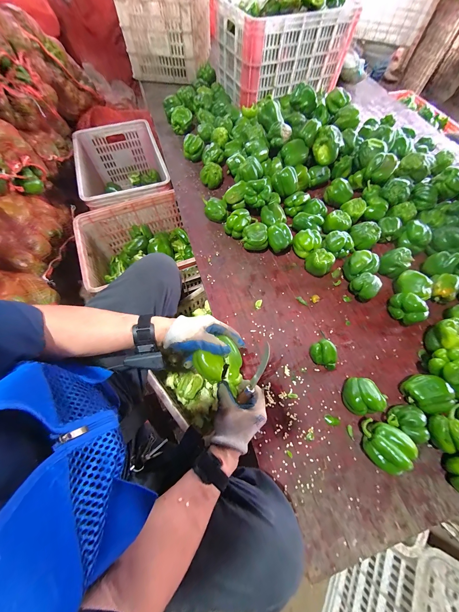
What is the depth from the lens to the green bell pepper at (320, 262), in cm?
63.8
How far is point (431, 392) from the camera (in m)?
0.455
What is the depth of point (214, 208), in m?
0.692
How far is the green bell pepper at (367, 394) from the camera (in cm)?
48.9
